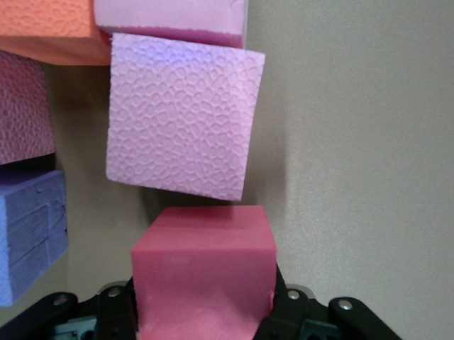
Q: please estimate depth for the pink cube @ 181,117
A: roughly 11.0 centimeters
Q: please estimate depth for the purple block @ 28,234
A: roughly 15.0 centimeters
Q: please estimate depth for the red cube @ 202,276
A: roughly 11.1 centimeters
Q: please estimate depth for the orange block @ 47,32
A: roughly 10.9 centimeters
